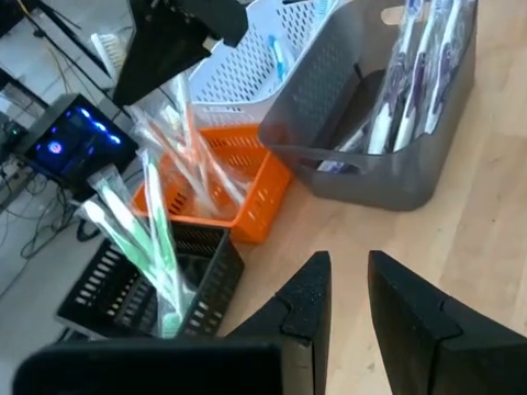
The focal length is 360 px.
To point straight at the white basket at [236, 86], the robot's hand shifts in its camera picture up.
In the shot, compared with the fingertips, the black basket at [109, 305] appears lower.
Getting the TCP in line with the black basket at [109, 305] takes 21.2 cm left and 16.0 cm down.
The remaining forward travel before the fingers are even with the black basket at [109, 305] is 19.3 cm.
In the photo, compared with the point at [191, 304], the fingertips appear higher.
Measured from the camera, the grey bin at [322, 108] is 36.1 cm away.
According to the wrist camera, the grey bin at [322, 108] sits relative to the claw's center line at 2.1 cm up.
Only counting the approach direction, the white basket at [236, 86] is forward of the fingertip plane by 37.1 cm.
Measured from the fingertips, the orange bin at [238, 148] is 29.1 cm away.
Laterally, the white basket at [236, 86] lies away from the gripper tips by 10.8 cm left.
